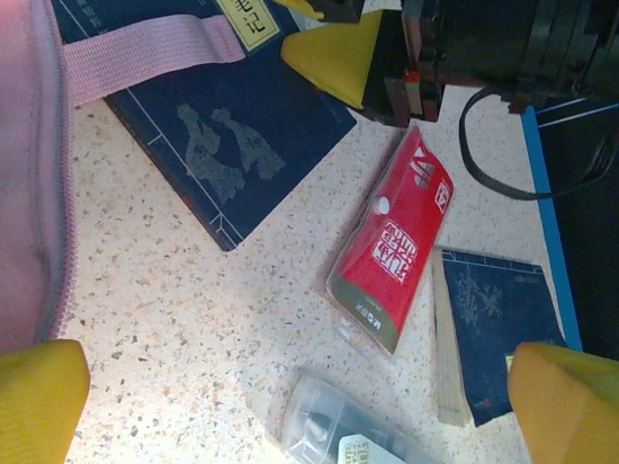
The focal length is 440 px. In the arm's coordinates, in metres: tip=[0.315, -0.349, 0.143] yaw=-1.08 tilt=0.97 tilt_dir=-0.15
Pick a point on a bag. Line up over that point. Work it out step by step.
Bag: pixel (6, 81)
Spot straight below the gripper: (100, 339)
Gap right in the picture ≈ -0.054 m
Gap up in the picture ≈ 0.081 m
Picture right, in the arm's axes = (cos(yaw), sin(yaw)) = (cos(-1.08), sin(-1.08)) = (0.471, -0.882)
Picture up, in the arm's axes = (-sin(yaw), cos(yaw)) = (0.882, 0.471)
Move = gap right * picture right + gap up * picture up = -0.054 * (0.471, -0.882) + 0.081 * (0.882, 0.471) = (0.046, 0.086) m
New position = tip + move = (0.315, -0.349) + (0.046, 0.086) = (0.361, -0.263) m
Length of the move = sqrt(0.046^2 + 0.086^2) = 0.098 m
Lined up before the move (within 0.02 m)? 0.098 >= 0.02, so no
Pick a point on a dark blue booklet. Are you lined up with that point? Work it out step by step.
Dark blue booklet: pixel (234, 133)
Spot straight below the gripper: (100, 339)
Gap right in the picture ≈ 0.055 m
Gap up in the picture ≈ 0.108 m
Picture right, in the arm's axes = (cos(yaw), sin(yaw)) = (cos(-1.08), sin(-1.08)) = (0.471, -0.882)
Picture up, in the arm's axes = (-sin(yaw), cos(yaw)) = (0.882, 0.471)
Move = gap right * picture right + gap up * picture up = 0.055 * (0.471, -0.882) + 0.108 * (0.882, 0.471) = (0.121, 0.002) m
New position = tip + move = (0.315, -0.349) + (0.121, 0.002) = (0.436, -0.347) m
Length of the move = sqrt(0.121^2 + 0.002^2) = 0.121 m
Lined up (within 0.02 m)? 0.121 >= 0.02, so no
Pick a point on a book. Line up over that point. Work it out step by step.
Book: pixel (494, 304)
Spot straight below the gripper: (100, 339)
Gap right in the picture ≈ 0.319 m
Gap up in the picture ≈ 0.021 m
Picture right, in the arm's axes = (cos(yaw), sin(yaw)) = (cos(-1.08), sin(-1.08)) = (0.471, -0.882)
Picture up, in the arm's axes = (-sin(yaw), cos(yaw)) = (0.882, 0.471)
Move = gap right * picture right + gap up * picture up = 0.319 * (0.471, -0.882) + 0.021 * (0.882, 0.471) = (0.169, -0.271) m
New position = tip + move = (0.315, -0.349) + (0.169, -0.271) = (0.484, -0.620) m
Length of the move = sqrt(0.169^2 + (-0.271)^2) = 0.319 m
Lined up before the move (within 0.02 m)? 0.319 >= 0.02, so no
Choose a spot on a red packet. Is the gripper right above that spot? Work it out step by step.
Red packet: pixel (378, 267)
Spot straight below the gripper: (100, 339)
Gap right in the picture ≈ 0.172 m
Gap up in the picture ≈ 0.043 m
Picture right, in the arm's axes = (cos(yaw), sin(yaw)) = (cos(-1.08), sin(-1.08)) = (0.471, -0.882)
Picture up, in the arm's axes = (-sin(yaw), cos(yaw)) = (0.882, 0.471)
Move = gap right * picture right + gap up * picture up = 0.172 * (0.471, -0.882) + 0.043 * (0.882, 0.471) = (0.119, -0.131) m
New position = tip + move = (0.315, -0.349) + (0.119, -0.131) = (0.434, -0.480) m
Length of the move = sqrt(0.119^2 + (-0.131)^2) = 0.177 m
Lined up (within 0.02 m)? 0.177 >= 0.02, so no
